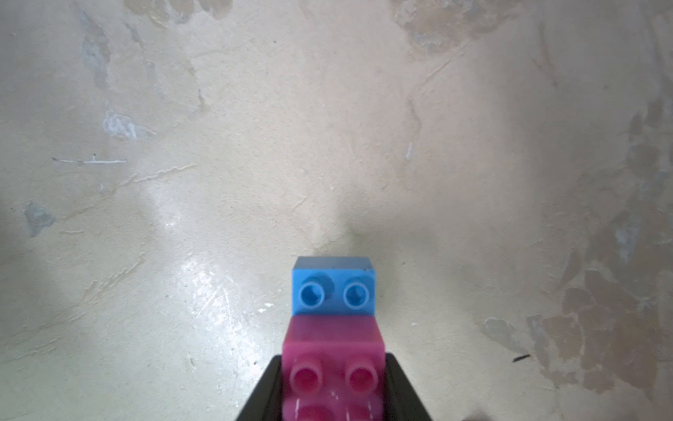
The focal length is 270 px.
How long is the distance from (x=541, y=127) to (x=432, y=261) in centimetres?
9.5

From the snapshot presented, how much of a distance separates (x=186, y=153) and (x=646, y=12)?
0.885ft

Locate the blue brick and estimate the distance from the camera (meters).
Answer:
(334,291), 0.099 meters

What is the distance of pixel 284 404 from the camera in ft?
0.270

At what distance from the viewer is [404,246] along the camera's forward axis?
16.1 cm

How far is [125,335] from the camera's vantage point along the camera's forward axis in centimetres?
15.9

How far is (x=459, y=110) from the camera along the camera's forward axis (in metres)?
0.158

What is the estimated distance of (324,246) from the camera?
0.160 m

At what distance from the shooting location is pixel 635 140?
0.530 feet

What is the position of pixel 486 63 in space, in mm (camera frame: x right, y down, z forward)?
(85, -77, 156)

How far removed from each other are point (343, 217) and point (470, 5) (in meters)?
0.130

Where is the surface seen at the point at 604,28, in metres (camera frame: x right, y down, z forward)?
(0.151, -0.095, 0.158)

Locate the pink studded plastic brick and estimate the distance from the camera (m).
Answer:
[333, 344], 0.083 m

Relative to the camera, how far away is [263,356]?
0.163m

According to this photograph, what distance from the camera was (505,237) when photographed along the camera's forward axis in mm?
162

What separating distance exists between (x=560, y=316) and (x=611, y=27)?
0.520ft
